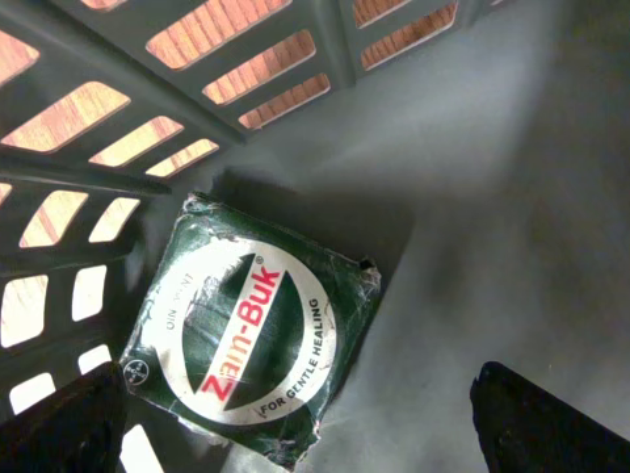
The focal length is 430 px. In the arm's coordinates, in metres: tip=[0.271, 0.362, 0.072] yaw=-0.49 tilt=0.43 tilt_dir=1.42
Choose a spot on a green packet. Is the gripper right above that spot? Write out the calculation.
Green packet: at (259, 308)
Going straight down, the gripper lands at: (309, 343)
Error right in the picture ≈ -0.015 m
Error up in the picture ≈ 0.011 m
Picture right, in the arm's axes = (cos(yaw), sin(yaw)) = (cos(-0.49), sin(-0.49)) = (0.882, -0.471)
Picture up, in the arm's axes = (-sin(yaw), cos(yaw)) = (0.471, 0.882)
Move = error right * picture right + error up * picture up = -0.015 * (0.882, -0.471) + 0.011 * (0.471, 0.882) = (-0.008, 0.017) m
Target = tip + move = (0.271, 0.362) + (-0.008, 0.017) = (0.263, 0.379) m
Length of the move = sqrt((-0.008)^2 + 0.017^2) = 0.019 m
Lined up (within 0.02 m)? 0.019 < 0.02, so yes
